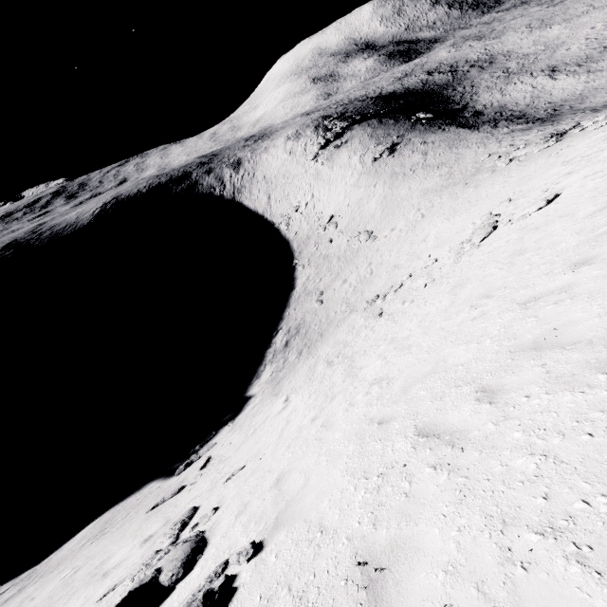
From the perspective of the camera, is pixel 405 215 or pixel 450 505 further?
pixel 405 215

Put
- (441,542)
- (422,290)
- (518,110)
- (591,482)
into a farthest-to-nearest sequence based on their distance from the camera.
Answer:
(518,110) → (422,290) → (441,542) → (591,482)

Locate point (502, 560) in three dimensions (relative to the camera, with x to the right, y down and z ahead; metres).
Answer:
(1.61, 2.08, 2.46)

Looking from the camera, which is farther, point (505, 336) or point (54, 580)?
point (54, 580)

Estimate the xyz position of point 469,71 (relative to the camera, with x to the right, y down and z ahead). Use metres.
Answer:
(36.09, -50.57, 66.19)

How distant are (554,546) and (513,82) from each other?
73159 millimetres

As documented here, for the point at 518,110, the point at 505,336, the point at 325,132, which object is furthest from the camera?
the point at 325,132

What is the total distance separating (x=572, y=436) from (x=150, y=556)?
10959 mm

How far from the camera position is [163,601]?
5.91 meters

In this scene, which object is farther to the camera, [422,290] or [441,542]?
[422,290]

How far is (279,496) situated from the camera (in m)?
7.14

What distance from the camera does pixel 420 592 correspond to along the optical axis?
2.71 metres

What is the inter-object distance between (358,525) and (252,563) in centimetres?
227

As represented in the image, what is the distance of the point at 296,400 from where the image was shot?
17.0 m

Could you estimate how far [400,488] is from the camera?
166 inches

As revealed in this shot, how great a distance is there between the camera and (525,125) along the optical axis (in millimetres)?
35625

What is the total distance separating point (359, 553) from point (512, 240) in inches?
502

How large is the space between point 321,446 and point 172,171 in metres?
84.9

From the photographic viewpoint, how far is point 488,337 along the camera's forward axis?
21.8 ft

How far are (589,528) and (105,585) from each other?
486 inches

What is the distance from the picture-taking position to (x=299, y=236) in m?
50.5

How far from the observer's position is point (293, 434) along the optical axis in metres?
11.8

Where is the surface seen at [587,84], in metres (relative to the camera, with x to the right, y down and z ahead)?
(38.43, -29.58, 41.06)
